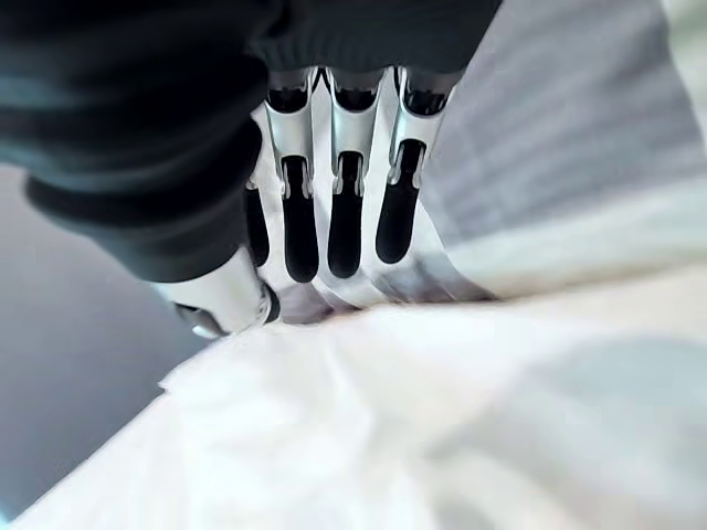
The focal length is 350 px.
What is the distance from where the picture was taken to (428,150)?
13.3 centimetres

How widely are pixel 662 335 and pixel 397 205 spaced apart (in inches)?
6.95

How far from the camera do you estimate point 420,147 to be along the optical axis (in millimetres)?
131

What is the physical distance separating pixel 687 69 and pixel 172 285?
0.750 feet

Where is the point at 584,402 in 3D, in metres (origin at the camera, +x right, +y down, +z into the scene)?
(0.144, 0.070, 0.204)

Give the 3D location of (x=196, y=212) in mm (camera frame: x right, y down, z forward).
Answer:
(-25, -12, 62)

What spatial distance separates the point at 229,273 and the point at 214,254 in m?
0.014

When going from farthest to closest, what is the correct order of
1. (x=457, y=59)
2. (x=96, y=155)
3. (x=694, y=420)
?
(x=694, y=420) → (x=457, y=59) → (x=96, y=155)

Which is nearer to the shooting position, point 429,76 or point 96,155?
point 96,155

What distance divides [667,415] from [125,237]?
24.8 cm

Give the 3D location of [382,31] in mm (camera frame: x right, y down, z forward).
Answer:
(8, -43, 61)

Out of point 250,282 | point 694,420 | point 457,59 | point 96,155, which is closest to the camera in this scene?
point 96,155

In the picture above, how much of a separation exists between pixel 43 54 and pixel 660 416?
0.857ft

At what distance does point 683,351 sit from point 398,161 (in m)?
0.189

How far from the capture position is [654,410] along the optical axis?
0.181m

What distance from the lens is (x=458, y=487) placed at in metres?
0.210

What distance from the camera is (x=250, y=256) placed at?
100 mm

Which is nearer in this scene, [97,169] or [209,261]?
[97,169]

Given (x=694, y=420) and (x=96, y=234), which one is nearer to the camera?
(x=96, y=234)

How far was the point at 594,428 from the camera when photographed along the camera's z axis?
193 millimetres

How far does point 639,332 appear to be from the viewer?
0.671 ft

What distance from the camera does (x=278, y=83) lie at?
0.106 metres

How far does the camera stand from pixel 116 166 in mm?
50
